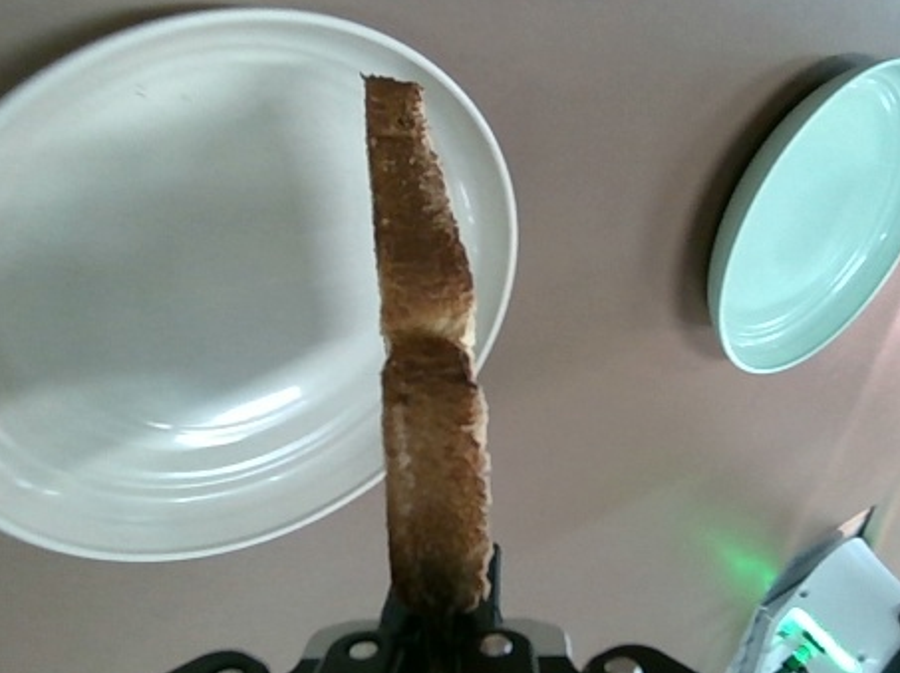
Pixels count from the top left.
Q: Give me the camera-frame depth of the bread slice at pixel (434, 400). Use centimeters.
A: Around 12.0 cm.
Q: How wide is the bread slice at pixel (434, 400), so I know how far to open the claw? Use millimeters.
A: Just about 14 mm.
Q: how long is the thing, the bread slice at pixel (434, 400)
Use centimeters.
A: 10.9 cm or so.
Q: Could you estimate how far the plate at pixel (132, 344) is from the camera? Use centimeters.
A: Roughly 24.4 cm from the viewpoint.
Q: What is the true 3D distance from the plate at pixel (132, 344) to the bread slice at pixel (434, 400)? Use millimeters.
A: They're about 163 mm apart.
